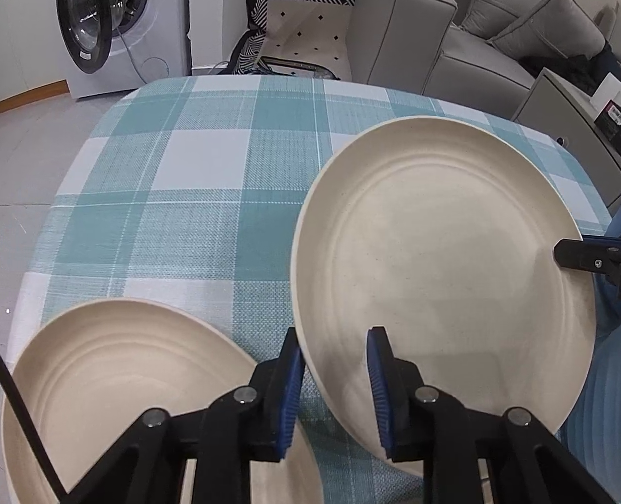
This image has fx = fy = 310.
Query: What's the distance between the surface at 344,87 and the surface at 90,394?
(A) 26.3 inches (B) 46.5 inches (C) 82.4 inches (D) 14.8 inches
Result: D
Query: What is the distance between the camera and the surface at 357,188?
(A) 4.2 inches (B) 6.3 inches (C) 13.9 inches (D) 9.3 inches
Result: B
Query: Checking: how far is the surface at 90,394 from my camera right now?
(A) 5.2 inches (B) 3.3 inches
Result: A
Query: Straight-line distance, the surface at 192,321 to the surface at 480,431?
(A) 5.3 inches (B) 2.9 inches
Result: A
Query: How far off is the surface at 192,321 from whoever took this picture?
(A) 1.8 inches (B) 1.0 inches (C) 5.7 inches (D) 3.2 inches
Result: C
